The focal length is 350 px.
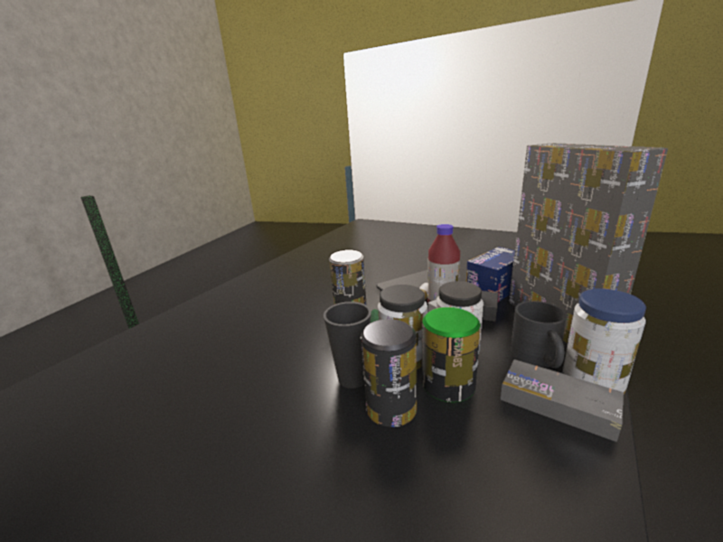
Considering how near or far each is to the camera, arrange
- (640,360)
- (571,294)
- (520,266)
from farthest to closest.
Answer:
(640,360) → (520,266) → (571,294)

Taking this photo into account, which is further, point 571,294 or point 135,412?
point 571,294

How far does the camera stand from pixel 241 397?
512mm

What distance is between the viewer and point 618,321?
41.8 cm

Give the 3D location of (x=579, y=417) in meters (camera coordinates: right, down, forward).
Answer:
(0.259, 0.174, 0.420)

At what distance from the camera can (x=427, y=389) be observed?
1.608 ft

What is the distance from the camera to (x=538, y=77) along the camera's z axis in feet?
3.171

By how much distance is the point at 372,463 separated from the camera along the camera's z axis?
399mm

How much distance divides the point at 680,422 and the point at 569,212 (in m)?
1.408

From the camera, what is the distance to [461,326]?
0.447 meters

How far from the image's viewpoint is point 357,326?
46.7 centimetres

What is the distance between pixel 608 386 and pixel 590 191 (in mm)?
261

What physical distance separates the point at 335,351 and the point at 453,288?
0.656 feet

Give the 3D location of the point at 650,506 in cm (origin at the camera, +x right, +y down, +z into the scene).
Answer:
(88.8, 72.4, 108.8)

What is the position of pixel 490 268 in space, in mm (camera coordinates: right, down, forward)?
(254, -4, 697)

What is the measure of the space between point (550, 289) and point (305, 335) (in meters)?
0.436

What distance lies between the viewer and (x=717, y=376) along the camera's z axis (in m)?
1.581

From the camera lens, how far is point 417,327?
508 millimetres

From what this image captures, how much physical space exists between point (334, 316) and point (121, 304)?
82.75 inches

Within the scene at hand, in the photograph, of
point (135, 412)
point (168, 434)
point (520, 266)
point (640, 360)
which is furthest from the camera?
point (640, 360)

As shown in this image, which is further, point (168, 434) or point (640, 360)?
point (640, 360)

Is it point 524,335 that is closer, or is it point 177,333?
point 524,335

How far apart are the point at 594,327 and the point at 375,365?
0.273 meters
